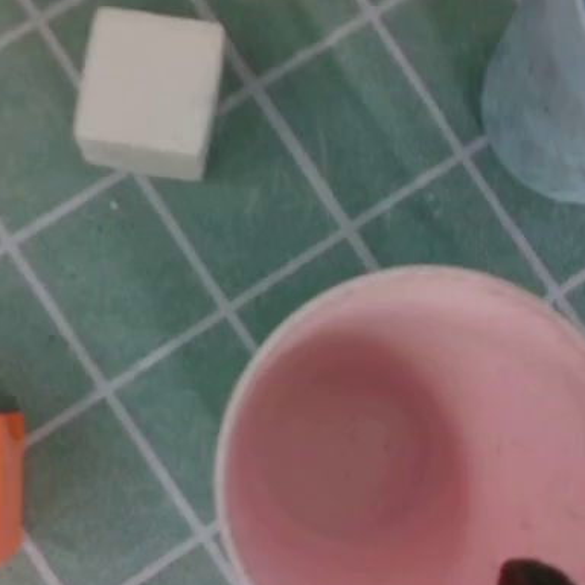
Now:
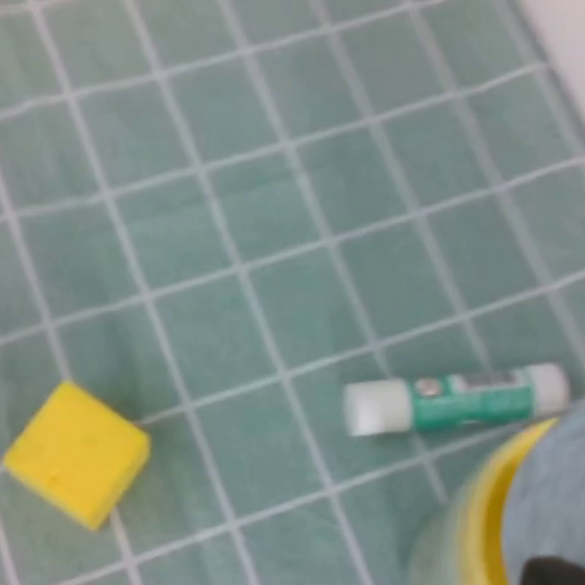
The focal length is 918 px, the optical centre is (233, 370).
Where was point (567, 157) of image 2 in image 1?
out of view
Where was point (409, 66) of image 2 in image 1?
out of view
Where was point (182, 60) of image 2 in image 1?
out of view
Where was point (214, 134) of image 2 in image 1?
out of view
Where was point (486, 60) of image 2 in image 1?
out of view
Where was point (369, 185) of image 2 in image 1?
out of view
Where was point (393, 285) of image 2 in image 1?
out of view
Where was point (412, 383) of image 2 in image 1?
out of view
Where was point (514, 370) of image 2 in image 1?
out of view
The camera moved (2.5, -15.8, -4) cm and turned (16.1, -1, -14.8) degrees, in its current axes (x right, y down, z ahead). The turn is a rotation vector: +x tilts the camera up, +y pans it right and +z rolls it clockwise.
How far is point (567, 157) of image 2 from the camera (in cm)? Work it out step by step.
Same point in image 1: out of view, so can't triangulate
Depth by eye: about 39.7 cm
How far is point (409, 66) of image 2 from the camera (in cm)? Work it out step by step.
Same point in image 1: out of view, so can't triangulate
Depth by eye: about 40.5 cm
